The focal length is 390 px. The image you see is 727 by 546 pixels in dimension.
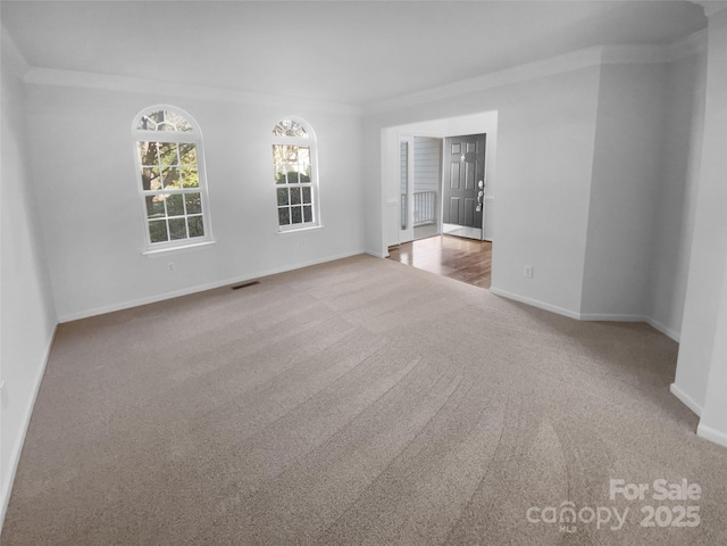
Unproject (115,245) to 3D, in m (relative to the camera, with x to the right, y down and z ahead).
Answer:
(-2.67, -0.30, 4.20)

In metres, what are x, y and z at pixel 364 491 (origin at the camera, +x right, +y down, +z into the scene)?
(0.00, 1.03, 1.84)

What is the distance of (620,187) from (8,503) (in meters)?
4.65

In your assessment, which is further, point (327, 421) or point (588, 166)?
point (588, 166)

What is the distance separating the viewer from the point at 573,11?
256 centimetres

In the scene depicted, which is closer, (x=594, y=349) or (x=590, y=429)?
(x=590, y=429)

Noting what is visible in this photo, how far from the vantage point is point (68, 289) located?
3992 millimetres

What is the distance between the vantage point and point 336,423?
92.1 inches

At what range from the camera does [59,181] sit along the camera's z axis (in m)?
3.78

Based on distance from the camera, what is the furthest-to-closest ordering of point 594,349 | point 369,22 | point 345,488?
point 594,349 > point 369,22 > point 345,488

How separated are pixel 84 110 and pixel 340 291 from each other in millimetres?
3178

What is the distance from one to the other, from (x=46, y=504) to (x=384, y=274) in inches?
164

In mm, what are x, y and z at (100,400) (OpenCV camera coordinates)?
(-1778, 864, 2641)

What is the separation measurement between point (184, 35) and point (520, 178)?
3.27 metres

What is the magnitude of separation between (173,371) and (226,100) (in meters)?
3.29

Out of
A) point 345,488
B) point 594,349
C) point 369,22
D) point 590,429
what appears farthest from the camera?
point 594,349

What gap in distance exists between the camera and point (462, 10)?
2.49 meters

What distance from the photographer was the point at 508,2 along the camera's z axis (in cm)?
240

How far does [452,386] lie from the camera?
2705mm

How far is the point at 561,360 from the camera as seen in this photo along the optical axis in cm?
303

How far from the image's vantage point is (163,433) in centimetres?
229

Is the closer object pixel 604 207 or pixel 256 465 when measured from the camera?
pixel 256 465

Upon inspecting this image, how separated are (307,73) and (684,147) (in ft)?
11.1
